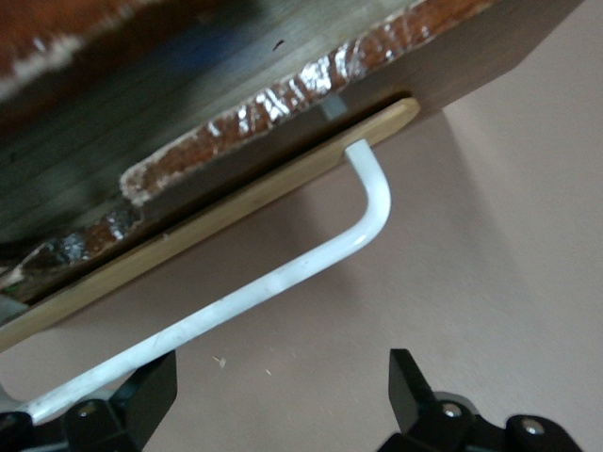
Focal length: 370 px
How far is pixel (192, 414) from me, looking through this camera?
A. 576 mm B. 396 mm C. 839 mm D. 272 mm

D. 272 mm

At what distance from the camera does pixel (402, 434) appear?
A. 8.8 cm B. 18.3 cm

A. 8.8 cm

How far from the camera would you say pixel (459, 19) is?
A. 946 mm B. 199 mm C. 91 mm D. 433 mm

C. 91 mm

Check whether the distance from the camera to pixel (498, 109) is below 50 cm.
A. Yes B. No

A. Yes

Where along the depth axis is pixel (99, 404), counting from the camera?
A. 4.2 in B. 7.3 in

A. 4.2 in

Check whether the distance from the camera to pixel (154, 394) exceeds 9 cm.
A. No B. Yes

B. Yes

